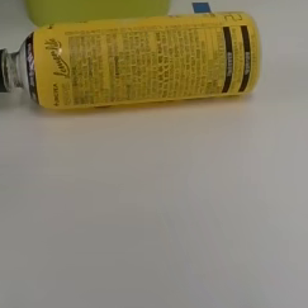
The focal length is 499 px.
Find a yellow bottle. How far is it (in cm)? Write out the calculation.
Location: (137, 61)
Edges: (113, 21), (121, 107)
Size in pixels = √((121 - 113)² + (107 - 21)²) = 86 px
True size ≈ 6.3 cm
Distance = focal length × true size / size in pixels = 499 × 6.3 / 86 = 36.6 cm
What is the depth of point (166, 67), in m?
0.349
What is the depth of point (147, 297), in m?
0.241
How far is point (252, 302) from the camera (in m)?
0.237
